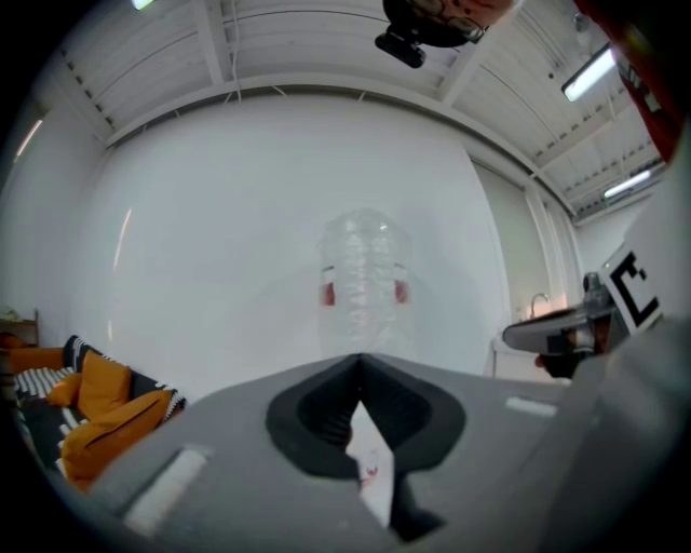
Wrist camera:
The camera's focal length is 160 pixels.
| pixel (373, 207) distance from lens | 79.8cm |
| depth to pixel (450, 293) | 77.9cm |
| depth offset pixel (448, 246) relative to pixel (378, 284) | 44.8cm |
| distance camera to pixel (420, 212) | 84.9cm |
| depth to pixel (225, 217) | 65.0cm |
